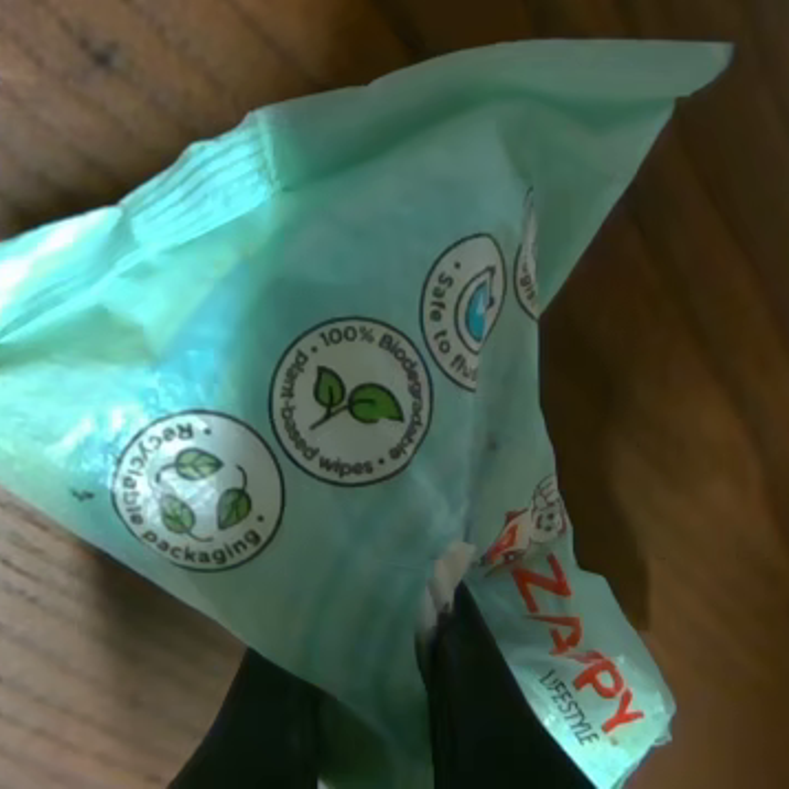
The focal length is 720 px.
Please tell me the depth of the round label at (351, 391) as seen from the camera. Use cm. Approximately 7.3cm.
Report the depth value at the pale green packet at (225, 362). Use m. Approximately 0.072m.
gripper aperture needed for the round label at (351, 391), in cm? Approximately 1.6cm.
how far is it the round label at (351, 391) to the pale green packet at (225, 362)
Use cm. Approximately 1.3cm.
